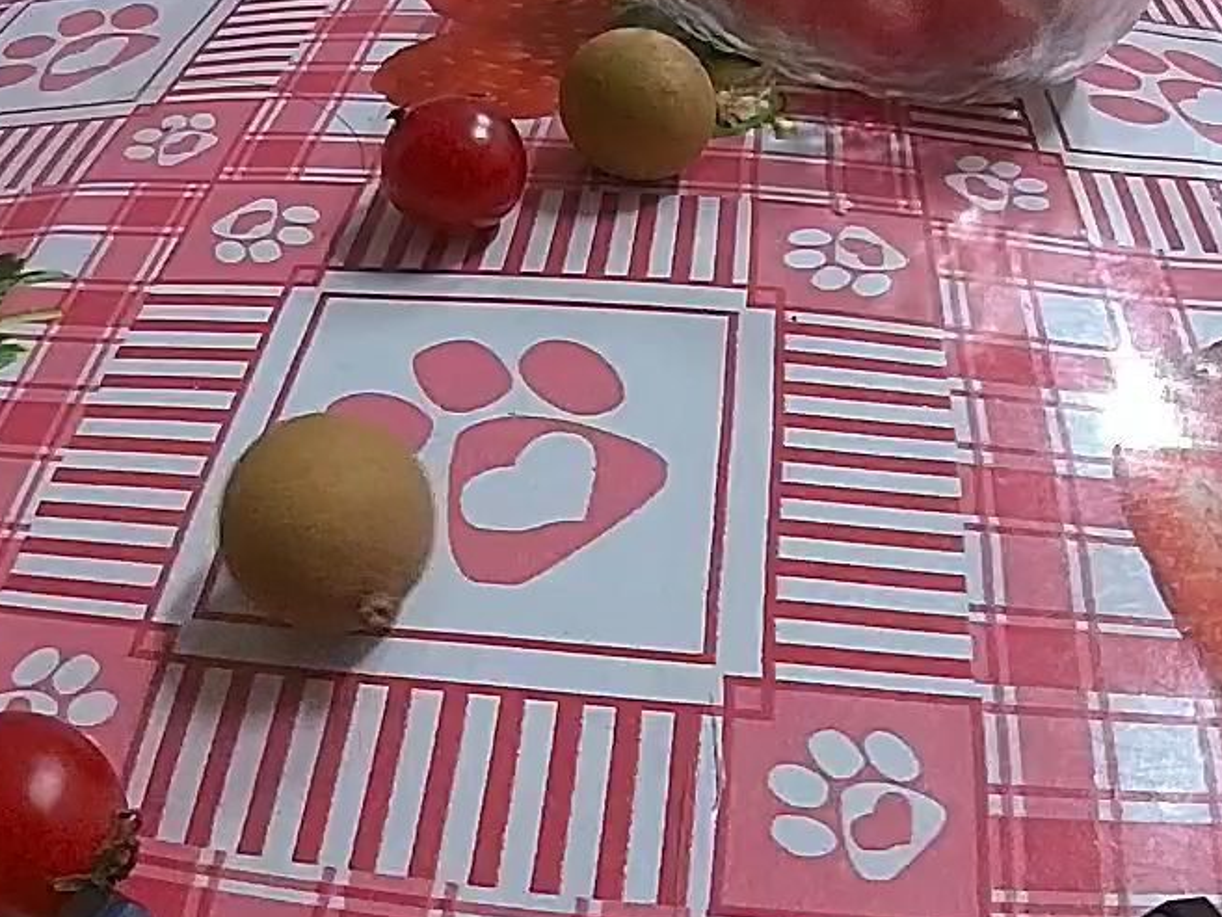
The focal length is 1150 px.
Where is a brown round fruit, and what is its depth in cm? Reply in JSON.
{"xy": [642, 112], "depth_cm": 17.5}
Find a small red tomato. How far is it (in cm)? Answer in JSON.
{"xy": [456, 155], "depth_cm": 16.7}
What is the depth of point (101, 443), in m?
0.154
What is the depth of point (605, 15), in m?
0.227
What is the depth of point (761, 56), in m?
0.203
